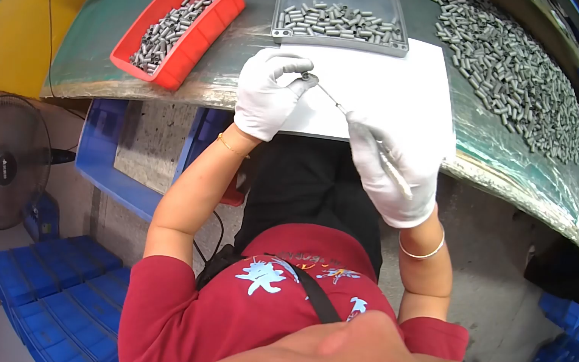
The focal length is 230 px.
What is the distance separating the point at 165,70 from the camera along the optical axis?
0.302m

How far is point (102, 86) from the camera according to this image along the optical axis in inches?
16.18

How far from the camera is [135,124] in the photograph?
808 mm

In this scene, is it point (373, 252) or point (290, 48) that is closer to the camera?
point (290, 48)

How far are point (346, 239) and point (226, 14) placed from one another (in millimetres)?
466

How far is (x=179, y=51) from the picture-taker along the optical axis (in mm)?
302

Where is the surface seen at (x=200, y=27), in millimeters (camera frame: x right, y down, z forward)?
(-140, -257, 301)

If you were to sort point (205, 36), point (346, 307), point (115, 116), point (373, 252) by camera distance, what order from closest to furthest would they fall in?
point (346, 307)
point (205, 36)
point (373, 252)
point (115, 116)

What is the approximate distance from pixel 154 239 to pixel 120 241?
168.0 cm

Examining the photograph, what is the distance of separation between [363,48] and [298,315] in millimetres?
384

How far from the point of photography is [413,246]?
224mm

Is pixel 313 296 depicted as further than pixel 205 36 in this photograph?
No

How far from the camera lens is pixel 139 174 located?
0.771m

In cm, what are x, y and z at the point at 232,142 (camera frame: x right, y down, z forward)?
(-7.1, -4.9, 28.5)

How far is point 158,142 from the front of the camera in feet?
2.504

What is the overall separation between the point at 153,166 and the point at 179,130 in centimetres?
16.9

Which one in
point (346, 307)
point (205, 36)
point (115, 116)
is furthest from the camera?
point (115, 116)

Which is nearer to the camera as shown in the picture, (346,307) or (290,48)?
(346,307)

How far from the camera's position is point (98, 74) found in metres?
0.417

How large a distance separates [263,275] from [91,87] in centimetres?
65.1

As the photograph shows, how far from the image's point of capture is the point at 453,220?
1.121 metres

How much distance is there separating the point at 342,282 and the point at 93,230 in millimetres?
2230

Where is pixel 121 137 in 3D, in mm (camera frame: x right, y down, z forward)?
(-720, -202, 803)
